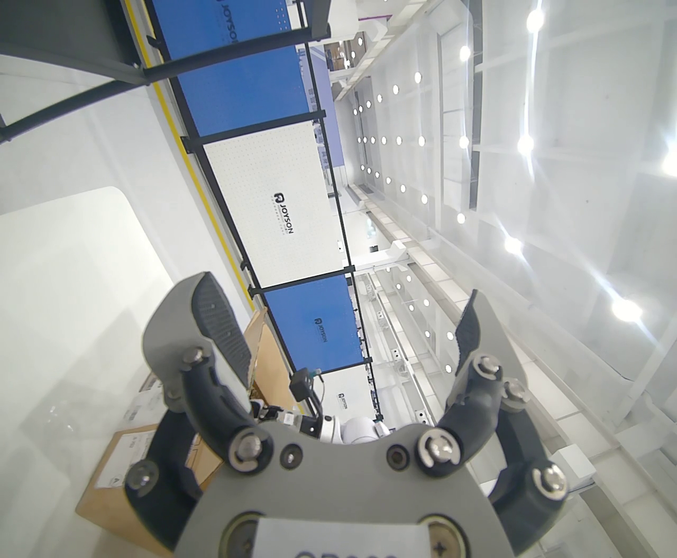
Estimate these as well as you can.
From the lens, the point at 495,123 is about 365.3 centimetres away.
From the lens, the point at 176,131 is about 206.4 centimetres away.
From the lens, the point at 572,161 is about 284.1 centimetres away.
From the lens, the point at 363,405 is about 417.5 centimetres away.
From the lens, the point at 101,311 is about 38.7 centimetres away.
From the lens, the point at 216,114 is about 212.3 centimetres away.
